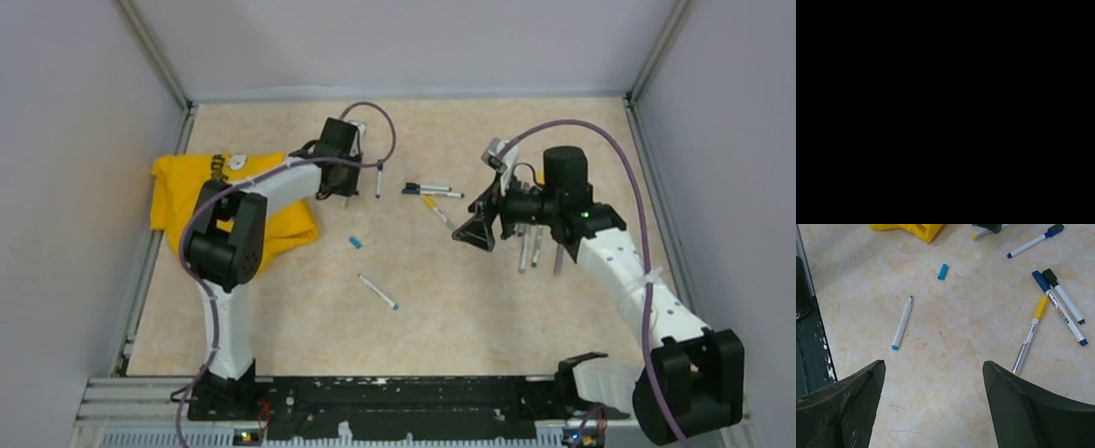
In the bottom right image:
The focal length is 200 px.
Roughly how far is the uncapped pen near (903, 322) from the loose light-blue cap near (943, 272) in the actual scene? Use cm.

roughly 12.5 cm

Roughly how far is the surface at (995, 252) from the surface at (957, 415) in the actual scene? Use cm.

roughly 30.3 cm

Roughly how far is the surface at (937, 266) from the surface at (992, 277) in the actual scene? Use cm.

roughly 11.4 cm

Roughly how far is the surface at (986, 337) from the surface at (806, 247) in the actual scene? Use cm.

roughly 55.3 cm

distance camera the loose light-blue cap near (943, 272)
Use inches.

roughly 15.4 in

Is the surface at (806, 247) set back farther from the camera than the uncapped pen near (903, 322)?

yes

